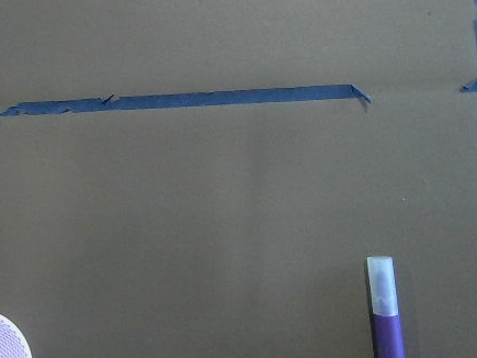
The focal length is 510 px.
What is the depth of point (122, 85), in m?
0.38
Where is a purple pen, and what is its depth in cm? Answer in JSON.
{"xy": [388, 344], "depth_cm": 32.2}
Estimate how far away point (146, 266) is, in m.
0.36
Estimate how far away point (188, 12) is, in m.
0.38
